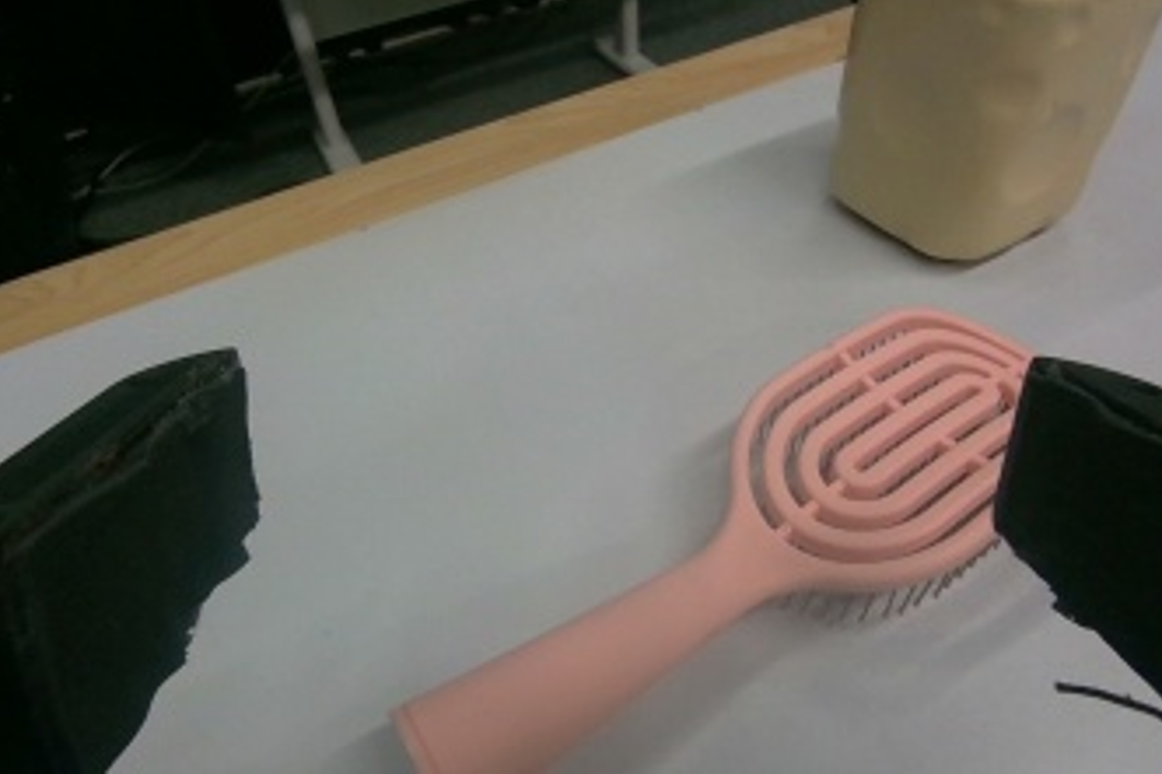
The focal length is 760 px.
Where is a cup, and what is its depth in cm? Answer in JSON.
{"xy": [1002, 26], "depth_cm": 24.3}
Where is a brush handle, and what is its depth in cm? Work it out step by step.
Position in the image: (498, 723)
Opposite edges: (581, 617), (626, 701)
Size in pixels = sqrt((626 - 581)**2 + (701 - 617)**2) = 95 px
True size ~ 2.1 cm
Distance = focal length * true size / size in pixels = 760 * 2.1 / 95 = 16.8 cm
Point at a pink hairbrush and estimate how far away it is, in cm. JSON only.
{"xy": [869, 439], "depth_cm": 21.5}
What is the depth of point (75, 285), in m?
0.392
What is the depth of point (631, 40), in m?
1.827
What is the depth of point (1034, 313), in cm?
28.9
